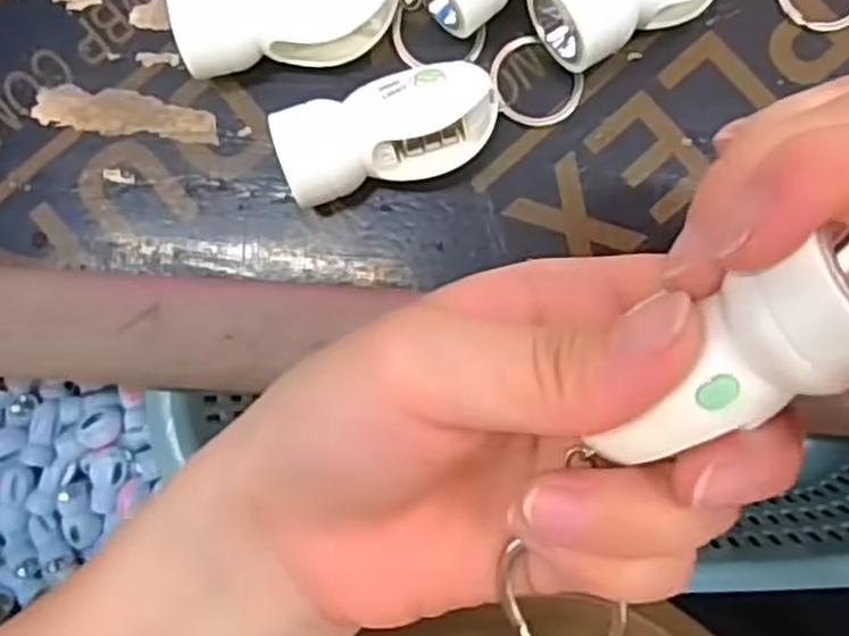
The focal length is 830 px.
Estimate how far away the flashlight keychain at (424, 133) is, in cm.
24.9
